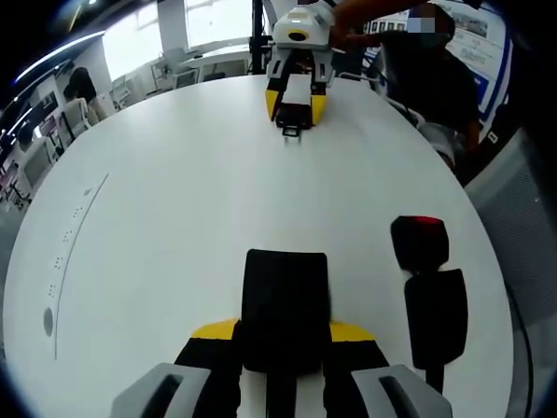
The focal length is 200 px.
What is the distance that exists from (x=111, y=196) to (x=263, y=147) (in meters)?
0.221

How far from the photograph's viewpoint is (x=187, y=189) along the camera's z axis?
19.6 cm

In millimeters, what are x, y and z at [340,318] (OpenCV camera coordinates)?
(43, 76, 117)

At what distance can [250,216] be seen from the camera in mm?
172

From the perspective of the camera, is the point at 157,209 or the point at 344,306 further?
the point at 157,209

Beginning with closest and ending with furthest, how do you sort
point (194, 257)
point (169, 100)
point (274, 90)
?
point (194, 257), point (274, 90), point (169, 100)

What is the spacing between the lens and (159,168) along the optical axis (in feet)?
0.735

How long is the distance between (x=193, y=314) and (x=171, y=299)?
2.4 cm

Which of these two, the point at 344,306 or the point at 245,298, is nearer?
the point at 245,298

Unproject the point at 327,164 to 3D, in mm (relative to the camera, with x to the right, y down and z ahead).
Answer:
(55, -51, 216)

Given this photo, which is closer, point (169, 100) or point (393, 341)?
point (393, 341)

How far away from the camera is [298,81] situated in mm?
442

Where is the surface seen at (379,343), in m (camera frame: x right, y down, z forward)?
(0.073, 0.094, 0.102)

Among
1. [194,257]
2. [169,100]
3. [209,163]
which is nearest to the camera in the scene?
[194,257]

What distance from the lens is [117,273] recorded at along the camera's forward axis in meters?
0.134

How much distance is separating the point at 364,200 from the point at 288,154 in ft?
0.333

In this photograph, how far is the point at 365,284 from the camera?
132 millimetres

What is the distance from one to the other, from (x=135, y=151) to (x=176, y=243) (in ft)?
0.755

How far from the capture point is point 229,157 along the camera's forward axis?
0.746 ft

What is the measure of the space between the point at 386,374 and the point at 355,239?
4.78 inches

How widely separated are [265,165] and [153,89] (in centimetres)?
430.0

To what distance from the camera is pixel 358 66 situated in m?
1.240

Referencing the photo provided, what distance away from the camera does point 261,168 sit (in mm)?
212
